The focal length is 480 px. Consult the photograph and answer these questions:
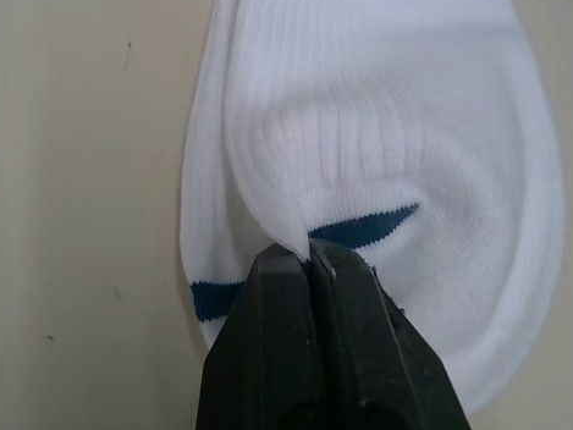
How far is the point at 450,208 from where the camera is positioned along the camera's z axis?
0.104m

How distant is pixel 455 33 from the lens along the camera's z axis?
0.401 ft

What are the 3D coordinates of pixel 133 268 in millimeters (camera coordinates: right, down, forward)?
(-35, 12, 110)

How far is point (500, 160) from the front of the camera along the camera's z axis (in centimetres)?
10.9

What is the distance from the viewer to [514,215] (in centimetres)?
10.7

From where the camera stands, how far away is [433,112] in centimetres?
10.7

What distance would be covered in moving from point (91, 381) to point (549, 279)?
0.103 meters

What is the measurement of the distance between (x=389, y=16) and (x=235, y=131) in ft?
0.165

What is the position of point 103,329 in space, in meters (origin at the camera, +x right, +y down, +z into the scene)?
(-0.041, 0.025, 0.106)

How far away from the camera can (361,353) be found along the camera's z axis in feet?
0.207

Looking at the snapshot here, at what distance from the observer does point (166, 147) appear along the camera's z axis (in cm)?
11.8

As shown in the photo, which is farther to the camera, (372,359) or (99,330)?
(99,330)

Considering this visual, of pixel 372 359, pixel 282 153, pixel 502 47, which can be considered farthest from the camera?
pixel 502 47

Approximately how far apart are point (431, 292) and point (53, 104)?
10.2 cm

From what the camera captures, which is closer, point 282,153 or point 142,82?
point 282,153

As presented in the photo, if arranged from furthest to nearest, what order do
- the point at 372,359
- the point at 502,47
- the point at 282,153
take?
the point at 502,47, the point at 282,153, the point at 372,359

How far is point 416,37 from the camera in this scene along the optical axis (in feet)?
0.393

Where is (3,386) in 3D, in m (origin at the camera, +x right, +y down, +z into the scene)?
(-0.061, 0.037, 0.102)

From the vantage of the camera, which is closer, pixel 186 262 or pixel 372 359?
pixel 372 359

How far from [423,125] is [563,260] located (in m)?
0.049

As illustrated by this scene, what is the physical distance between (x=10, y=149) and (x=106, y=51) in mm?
36

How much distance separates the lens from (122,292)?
0.108 meters

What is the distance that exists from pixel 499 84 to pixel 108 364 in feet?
0.361
